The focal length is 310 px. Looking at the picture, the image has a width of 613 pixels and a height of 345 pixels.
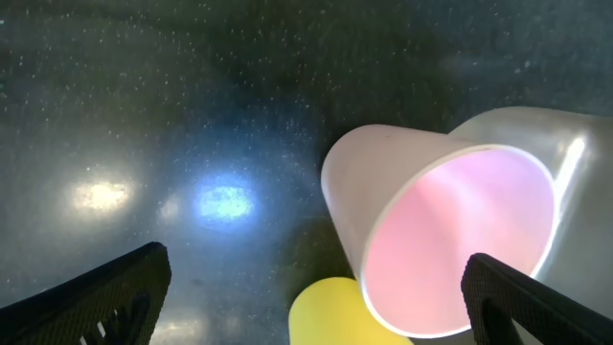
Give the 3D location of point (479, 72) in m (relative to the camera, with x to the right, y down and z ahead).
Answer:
(0.119, -0.067, 0.204)

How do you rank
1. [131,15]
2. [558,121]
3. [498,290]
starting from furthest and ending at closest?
[558,121] → [131,15] → [498,290]

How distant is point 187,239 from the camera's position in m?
0.18

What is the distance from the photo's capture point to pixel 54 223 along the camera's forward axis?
0.504 feet

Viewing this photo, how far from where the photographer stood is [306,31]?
0.16 metres

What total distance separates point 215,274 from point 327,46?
0.15m

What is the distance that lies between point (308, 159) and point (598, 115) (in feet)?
0.82

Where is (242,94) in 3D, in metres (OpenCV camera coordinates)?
(-0.031, -0.042, 0.163)

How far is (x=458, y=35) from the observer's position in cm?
19.2

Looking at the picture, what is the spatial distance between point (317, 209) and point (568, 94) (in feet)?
0.71

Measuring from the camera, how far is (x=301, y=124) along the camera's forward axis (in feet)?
0.58

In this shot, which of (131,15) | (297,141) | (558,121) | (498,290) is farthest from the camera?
(558,121)

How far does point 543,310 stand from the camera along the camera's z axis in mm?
65

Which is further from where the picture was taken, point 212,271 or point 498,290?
point 212,271

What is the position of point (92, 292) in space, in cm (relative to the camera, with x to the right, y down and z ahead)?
(-4.6, 2.6, 6.8)

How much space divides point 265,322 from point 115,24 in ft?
0.63

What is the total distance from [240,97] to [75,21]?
77 millimetres

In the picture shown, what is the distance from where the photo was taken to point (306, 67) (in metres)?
0.17

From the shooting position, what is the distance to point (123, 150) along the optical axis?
15.3cm

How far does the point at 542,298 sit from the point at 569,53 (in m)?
0.24

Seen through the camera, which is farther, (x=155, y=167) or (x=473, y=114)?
(x=473, y=114)

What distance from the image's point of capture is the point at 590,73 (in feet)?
0.78

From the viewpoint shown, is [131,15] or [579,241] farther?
[579,241]
